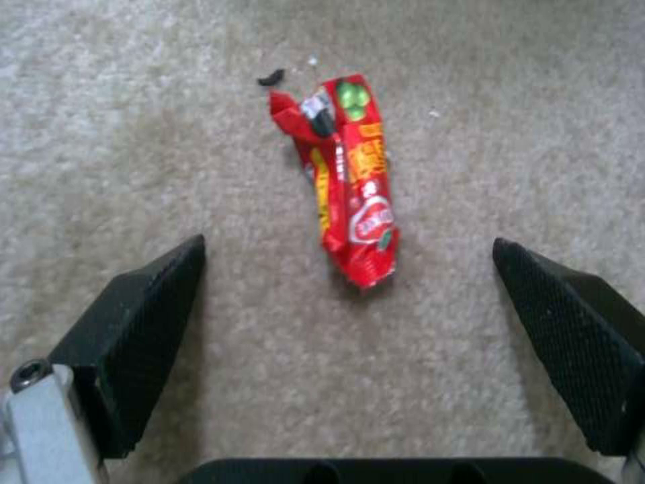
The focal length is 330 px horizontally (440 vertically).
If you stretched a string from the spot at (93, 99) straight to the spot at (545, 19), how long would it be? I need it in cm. Straight line: 25.8 centimeters.
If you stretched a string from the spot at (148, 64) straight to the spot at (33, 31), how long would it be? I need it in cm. Straight line: 5.6 centimeters.
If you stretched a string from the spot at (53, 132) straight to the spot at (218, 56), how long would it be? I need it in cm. Straight line: 7.9 centimeters.
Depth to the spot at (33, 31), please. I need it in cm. Approximately 15.8 centimeters.
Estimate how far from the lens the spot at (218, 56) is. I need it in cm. Close to 16.5 centimeters.
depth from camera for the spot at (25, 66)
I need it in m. Depth: 0.153 meters.
